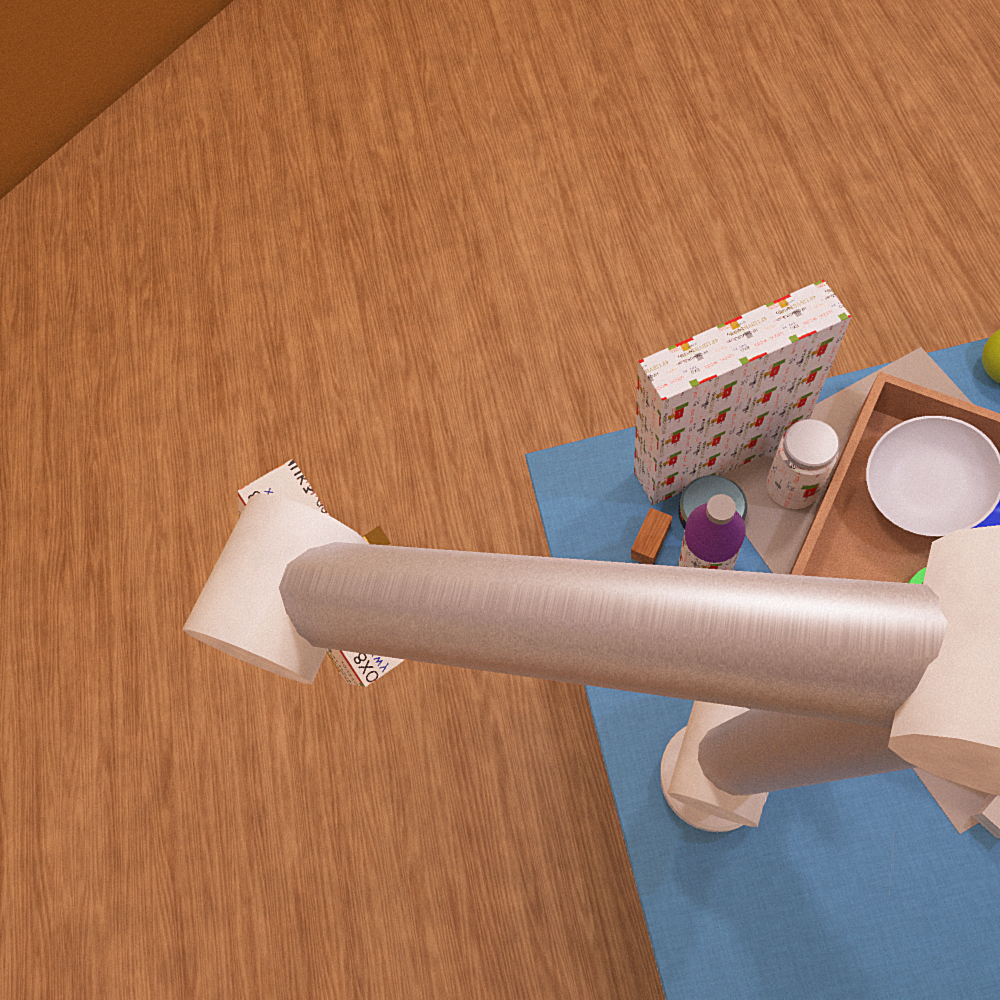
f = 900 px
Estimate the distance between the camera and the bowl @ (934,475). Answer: 1.116 m
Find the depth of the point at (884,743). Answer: 0.499 m
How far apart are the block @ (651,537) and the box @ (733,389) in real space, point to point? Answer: 0.239 m
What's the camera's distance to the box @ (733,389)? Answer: 0.987 m
